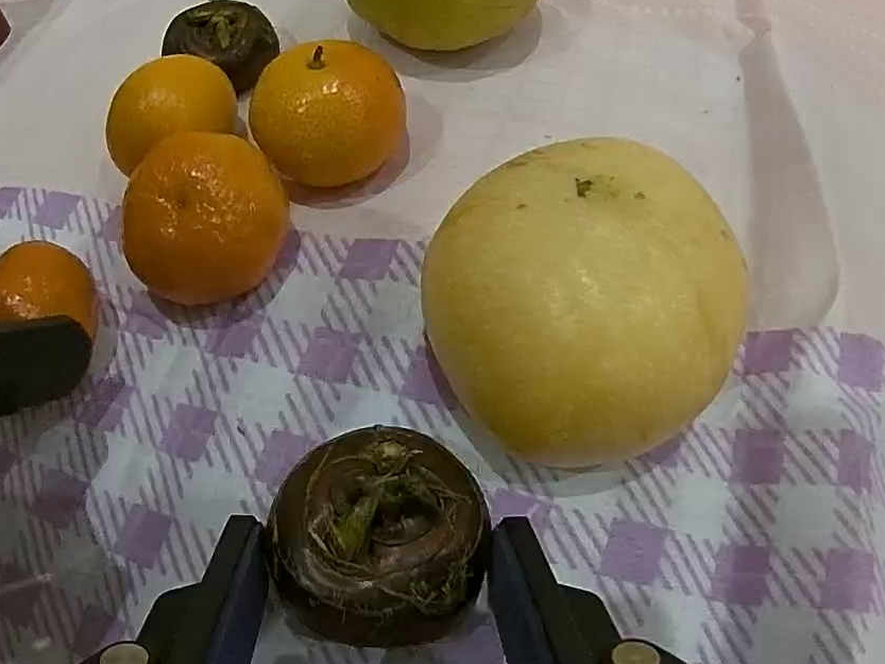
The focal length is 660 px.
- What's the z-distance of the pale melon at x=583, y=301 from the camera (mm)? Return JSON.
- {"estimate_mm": 101}
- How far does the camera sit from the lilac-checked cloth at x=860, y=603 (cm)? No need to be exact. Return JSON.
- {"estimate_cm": 10}
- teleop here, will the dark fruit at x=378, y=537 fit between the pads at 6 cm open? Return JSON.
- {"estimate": true}
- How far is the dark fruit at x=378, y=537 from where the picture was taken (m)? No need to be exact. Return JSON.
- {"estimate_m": 0.11}
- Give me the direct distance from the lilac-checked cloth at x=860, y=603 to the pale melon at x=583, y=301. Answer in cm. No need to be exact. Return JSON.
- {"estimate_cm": 9}
